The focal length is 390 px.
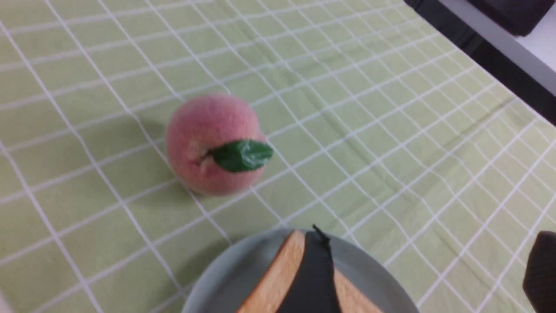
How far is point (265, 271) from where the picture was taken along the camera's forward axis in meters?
0.30

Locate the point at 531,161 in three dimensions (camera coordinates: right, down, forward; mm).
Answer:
(342, 0, 536)

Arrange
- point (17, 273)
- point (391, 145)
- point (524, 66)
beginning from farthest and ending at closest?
point (524, 66)
point (391, 145)
point (17, 273)

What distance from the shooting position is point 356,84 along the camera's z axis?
20.06 inches

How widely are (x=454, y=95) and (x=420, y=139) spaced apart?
0.14 meters

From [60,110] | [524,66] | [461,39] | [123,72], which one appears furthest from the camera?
[461,39]

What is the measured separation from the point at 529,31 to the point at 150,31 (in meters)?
0.82

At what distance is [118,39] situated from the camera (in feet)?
1.32

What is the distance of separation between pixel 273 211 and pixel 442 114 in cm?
31.9

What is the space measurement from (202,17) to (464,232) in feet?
1.26

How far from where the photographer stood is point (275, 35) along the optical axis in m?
0.51

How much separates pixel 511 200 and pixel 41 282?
47.6cm

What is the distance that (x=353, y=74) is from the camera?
522mm

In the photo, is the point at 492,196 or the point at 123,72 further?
the point at 492,196

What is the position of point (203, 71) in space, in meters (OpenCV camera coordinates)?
(-0.082, -0.096, 0.419)

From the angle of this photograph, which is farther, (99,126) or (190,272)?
(99,126)

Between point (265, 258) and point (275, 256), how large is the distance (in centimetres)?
1.1

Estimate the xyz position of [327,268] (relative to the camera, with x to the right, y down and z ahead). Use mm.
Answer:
(11, 26, 94)

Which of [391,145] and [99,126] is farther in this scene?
[391,145]

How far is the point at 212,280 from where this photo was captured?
273mm

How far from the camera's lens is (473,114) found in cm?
56.7

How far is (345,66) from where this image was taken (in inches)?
20.69

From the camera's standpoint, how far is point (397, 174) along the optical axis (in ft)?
1.40
